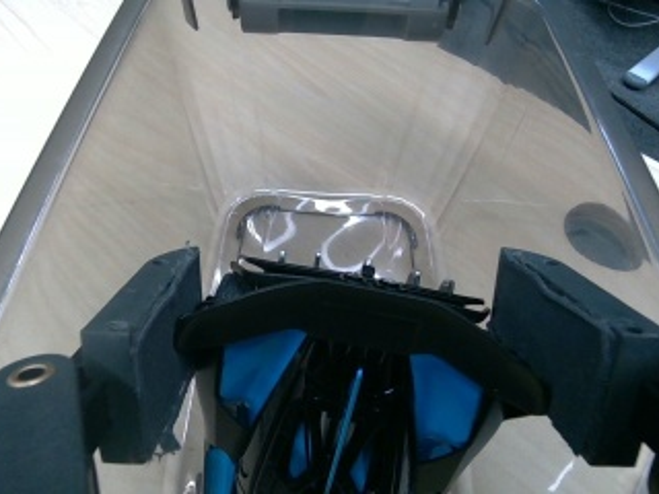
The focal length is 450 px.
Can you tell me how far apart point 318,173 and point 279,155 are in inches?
1.09

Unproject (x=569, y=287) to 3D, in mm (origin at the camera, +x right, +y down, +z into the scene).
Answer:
(42, 7, 81)

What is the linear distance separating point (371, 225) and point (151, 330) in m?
0.213

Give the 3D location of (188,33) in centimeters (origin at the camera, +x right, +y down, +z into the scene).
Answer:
(-6.4, -9.7, 19.9)

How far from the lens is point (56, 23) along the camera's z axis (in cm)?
36.2

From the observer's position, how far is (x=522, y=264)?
3.63 inches

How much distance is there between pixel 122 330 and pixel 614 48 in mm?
1777

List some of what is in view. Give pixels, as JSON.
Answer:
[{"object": "bin", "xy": [130, 155]}]

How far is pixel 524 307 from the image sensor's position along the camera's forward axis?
8.7 centimetres

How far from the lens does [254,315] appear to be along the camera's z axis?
7.6 cm

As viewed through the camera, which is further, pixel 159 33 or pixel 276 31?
pixel 276 31

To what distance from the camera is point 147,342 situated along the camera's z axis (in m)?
0.069

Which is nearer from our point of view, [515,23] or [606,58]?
[515,23]

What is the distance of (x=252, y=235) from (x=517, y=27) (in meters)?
0.168

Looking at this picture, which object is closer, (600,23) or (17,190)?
(17,190)

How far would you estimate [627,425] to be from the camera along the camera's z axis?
0.068 m

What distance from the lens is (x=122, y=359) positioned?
6.4 centimetres

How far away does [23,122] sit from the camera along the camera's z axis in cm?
29.9
